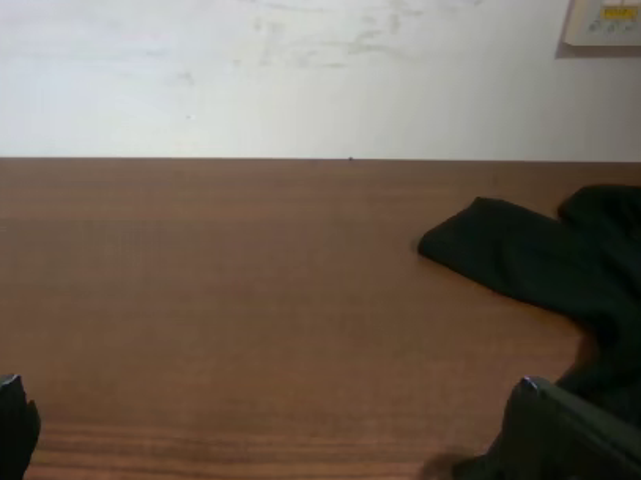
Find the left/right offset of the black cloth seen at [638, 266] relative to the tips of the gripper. 11.6 inches to the right or so.
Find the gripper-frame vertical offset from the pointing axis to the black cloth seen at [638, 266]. Shift 5.3 inches down.
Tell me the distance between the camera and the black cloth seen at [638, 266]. Maybe 16.0 inches.
